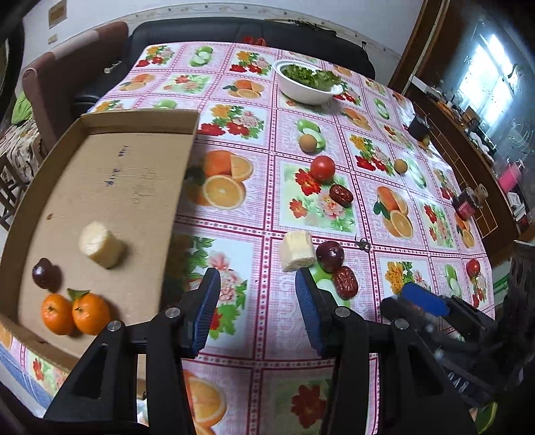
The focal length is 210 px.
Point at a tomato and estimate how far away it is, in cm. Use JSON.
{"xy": [323, 168], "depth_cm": 23.5}
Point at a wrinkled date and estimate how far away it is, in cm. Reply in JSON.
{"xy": [346, 283], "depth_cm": 17.0}
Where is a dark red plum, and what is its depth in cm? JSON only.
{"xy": [330, 256], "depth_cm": 17.7}
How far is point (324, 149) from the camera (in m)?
0.291
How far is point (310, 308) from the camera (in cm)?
8.6
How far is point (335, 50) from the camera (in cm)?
101.9
